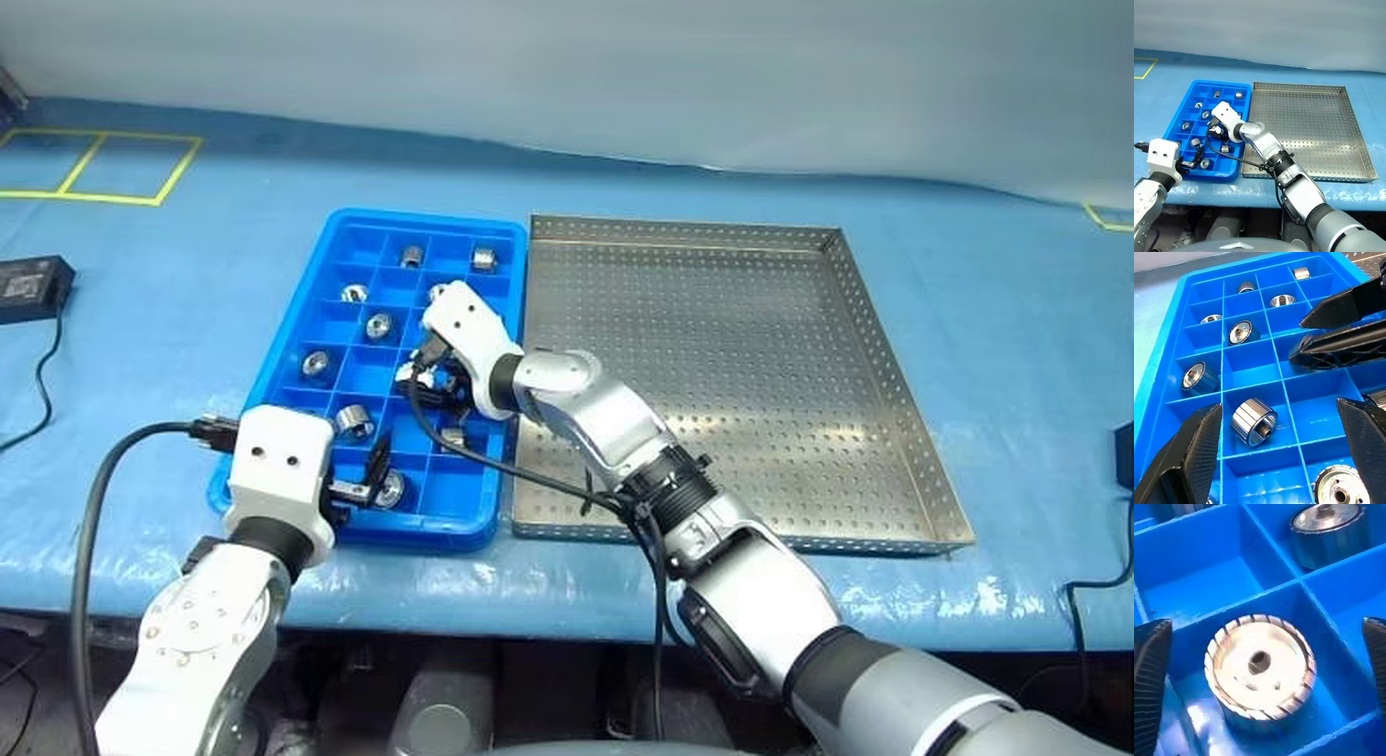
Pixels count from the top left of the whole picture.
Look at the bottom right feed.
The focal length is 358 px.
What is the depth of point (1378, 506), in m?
0.163
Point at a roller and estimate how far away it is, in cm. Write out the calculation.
Location: (1260, 666)
Endpoints: (1215, 695), (1310, 648)
Apparent size = √((1310 − 1215)² + (695 − 648)²) = 106 px
True size ≈ 3.6 cm
Distance = focal length × true size / apparent size = 358 × 3.6 / 106 = 12.2 cm
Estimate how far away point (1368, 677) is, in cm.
11.2
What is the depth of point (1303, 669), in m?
0.119
